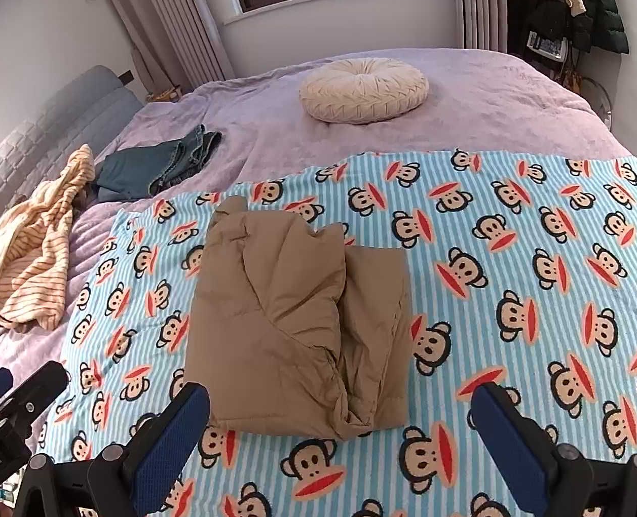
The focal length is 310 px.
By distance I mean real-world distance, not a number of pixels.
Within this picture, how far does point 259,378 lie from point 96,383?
1.458 feet

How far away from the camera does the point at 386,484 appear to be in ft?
0.930

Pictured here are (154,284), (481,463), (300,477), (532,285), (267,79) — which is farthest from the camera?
(267,79)

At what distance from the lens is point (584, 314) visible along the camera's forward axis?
0.342 meters

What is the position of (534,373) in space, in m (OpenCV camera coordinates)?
(0.284, 0.144, 0.317)

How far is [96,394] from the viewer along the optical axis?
0.466 m

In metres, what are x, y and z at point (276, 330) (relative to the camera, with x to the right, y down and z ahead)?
(-0.048, 0.080, 0.343)

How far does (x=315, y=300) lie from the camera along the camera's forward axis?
1.152ft

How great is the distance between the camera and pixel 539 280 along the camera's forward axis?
0.399 metres

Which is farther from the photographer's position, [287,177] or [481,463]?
[287,177]

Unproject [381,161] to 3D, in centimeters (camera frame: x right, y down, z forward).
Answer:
(13.4, -21.4, 64.7)

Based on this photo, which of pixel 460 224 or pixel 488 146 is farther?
pixel 488 146

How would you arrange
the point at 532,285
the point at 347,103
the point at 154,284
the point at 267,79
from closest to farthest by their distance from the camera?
the point at 532,285, the point at 154,284, the point at 347,103, the point at 267,79

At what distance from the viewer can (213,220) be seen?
510mm

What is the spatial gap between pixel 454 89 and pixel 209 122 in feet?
2.981

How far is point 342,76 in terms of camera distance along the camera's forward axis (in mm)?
782

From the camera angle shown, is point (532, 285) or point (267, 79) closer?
point (532, 285)

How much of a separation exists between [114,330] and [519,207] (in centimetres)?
85.0

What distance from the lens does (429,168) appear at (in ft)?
1.986

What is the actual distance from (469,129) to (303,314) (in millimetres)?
641

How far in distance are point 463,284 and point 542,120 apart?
65.0 centimetres

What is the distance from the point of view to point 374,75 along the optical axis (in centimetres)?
74.8

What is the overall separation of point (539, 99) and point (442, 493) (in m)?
1.079
